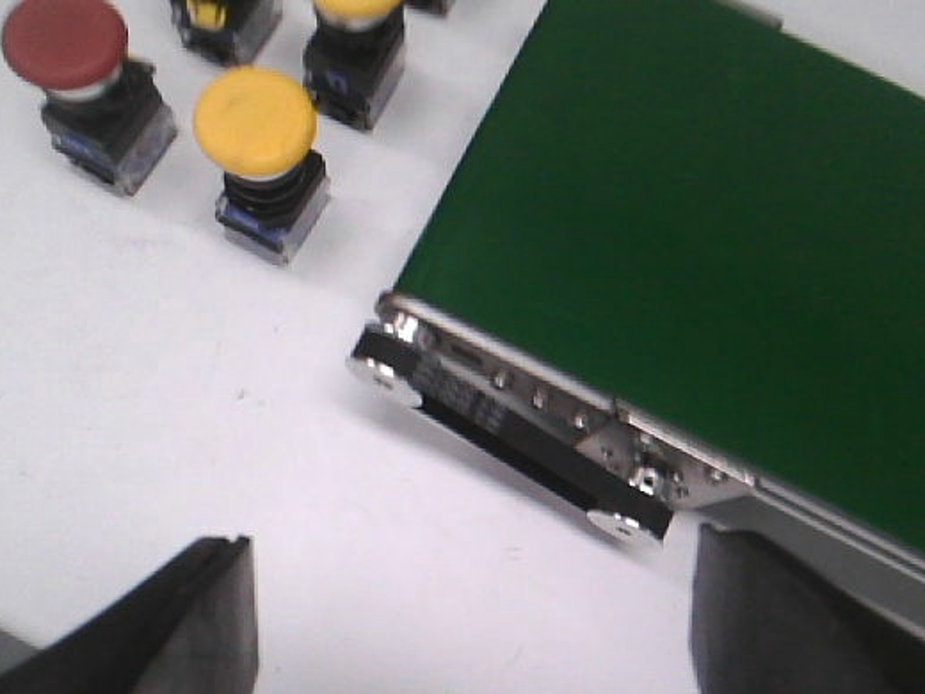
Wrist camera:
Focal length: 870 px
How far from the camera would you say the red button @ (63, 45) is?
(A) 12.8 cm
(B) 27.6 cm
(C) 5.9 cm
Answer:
(B)
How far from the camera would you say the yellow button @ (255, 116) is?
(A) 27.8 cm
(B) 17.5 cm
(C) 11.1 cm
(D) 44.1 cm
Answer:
(A)
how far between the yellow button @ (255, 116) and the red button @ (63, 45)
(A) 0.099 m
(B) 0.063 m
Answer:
(B)
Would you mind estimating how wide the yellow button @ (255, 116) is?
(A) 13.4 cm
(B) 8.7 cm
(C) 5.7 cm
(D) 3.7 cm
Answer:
(D)
